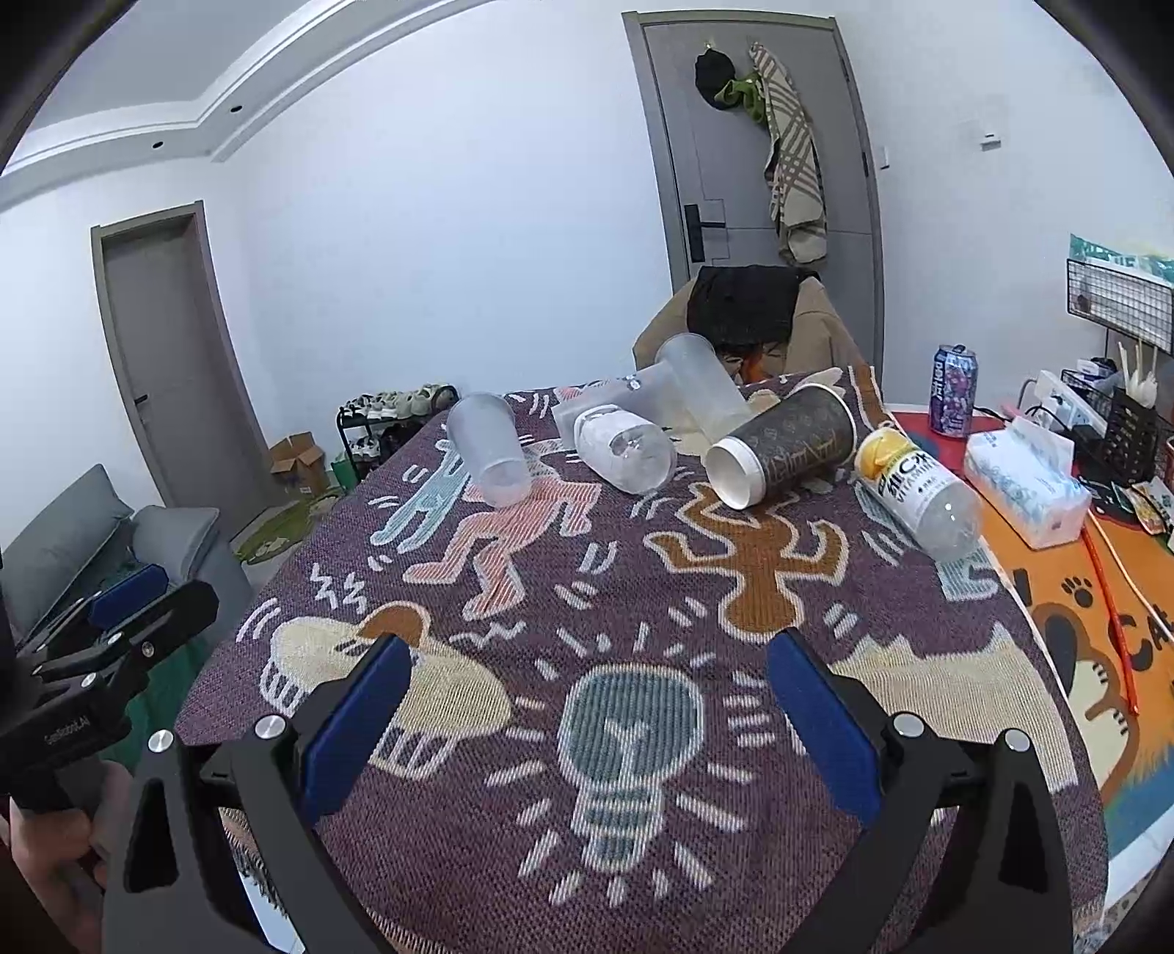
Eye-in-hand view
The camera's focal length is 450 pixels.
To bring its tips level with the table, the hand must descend 5.0 in.
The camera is 8.8 in above the table.
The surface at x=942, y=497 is 2.2 in above the table.
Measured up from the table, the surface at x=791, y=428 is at 2.5 in.
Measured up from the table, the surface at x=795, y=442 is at 2.2 in.
